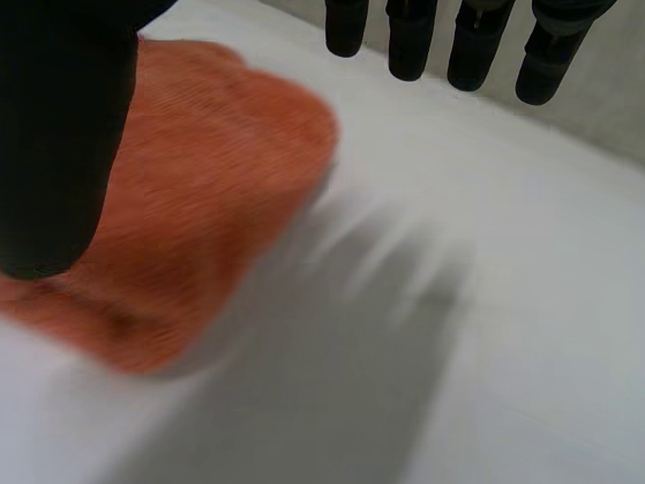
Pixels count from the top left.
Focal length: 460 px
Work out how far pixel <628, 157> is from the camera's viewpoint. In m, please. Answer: 0.592 metres
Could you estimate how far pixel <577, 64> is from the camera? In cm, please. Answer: 57.7 centimetres
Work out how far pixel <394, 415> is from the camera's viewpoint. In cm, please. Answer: 15.9 centimetres
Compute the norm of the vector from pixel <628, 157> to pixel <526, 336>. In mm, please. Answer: 507 millimetres
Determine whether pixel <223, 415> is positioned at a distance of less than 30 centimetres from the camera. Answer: yes
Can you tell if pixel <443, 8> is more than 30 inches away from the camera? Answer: no
